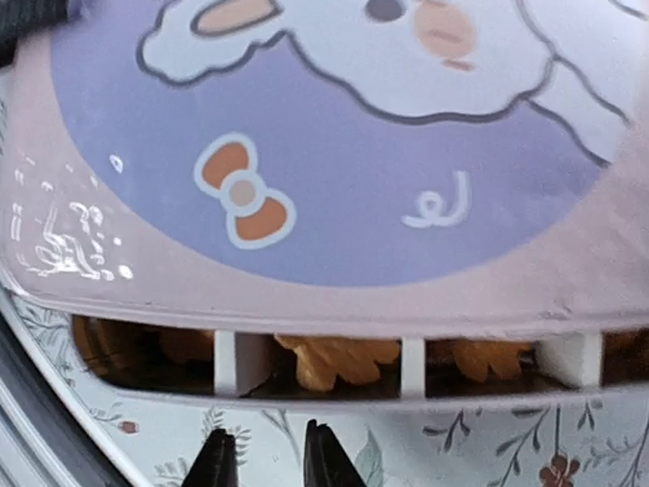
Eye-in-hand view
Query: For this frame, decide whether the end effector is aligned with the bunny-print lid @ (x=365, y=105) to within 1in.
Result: No
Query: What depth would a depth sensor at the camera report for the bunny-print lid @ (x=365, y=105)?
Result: I'd estimate 3.5in.
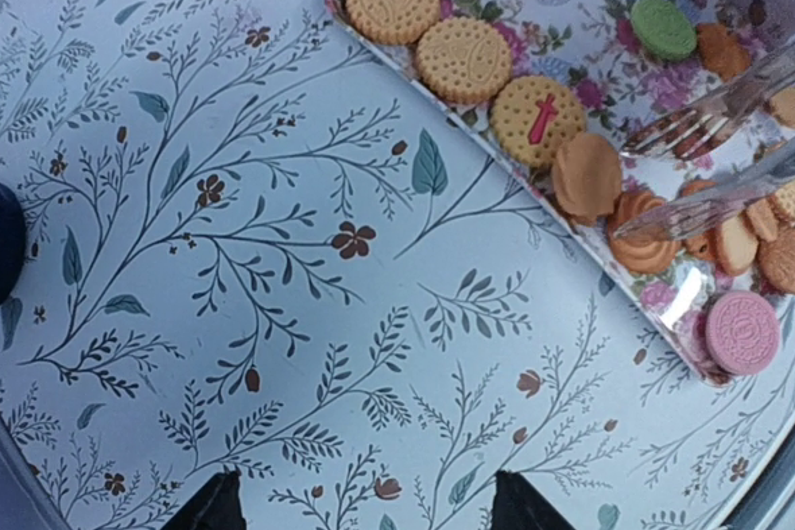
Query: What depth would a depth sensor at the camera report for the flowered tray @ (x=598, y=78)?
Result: I'd estimate 8.2in.
